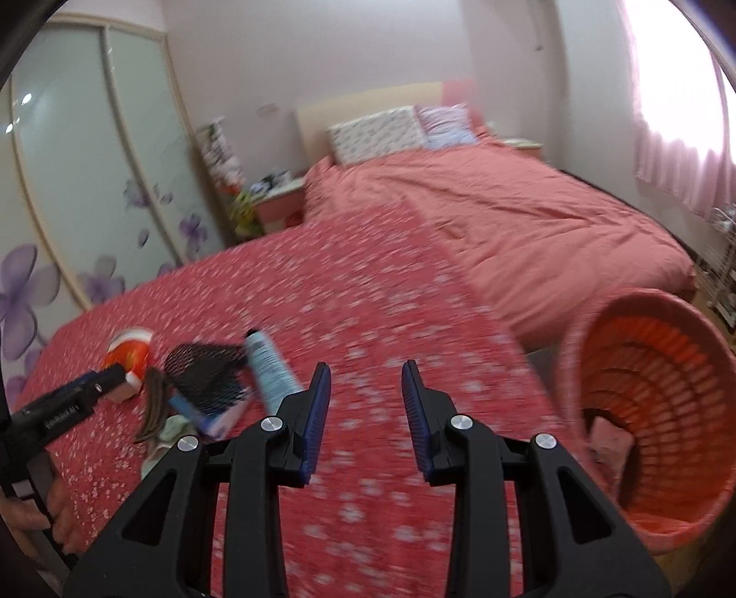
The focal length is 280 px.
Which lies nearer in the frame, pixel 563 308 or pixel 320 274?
pixel 320 274

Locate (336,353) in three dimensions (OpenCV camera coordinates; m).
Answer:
(-0.028, 0.045, 0.235)

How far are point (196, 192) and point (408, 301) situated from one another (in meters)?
2.144

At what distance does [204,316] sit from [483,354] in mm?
326

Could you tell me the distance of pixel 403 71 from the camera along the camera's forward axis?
1663 mm

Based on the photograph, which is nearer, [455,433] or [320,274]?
[455,433]

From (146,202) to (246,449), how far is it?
5.839 ft

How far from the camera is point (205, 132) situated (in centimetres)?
162.0

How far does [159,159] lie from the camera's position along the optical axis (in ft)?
4.158

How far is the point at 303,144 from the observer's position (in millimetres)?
1869

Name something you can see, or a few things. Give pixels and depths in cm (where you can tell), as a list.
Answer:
- orange trash basket (643, 391)
- tube (271, 373): 21.1 cm
- pink cover (529, 221): 83.6 cm

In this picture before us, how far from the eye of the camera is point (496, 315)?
0.228m

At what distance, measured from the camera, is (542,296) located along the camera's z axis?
0.556 meters

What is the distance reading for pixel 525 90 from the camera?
1.779 meters

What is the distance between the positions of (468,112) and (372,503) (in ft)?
8.097

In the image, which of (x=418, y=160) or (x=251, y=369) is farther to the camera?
(x=418, y=160)

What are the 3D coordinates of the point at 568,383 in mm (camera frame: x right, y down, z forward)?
(150, 63, 168)

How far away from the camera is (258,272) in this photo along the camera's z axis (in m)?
0.379
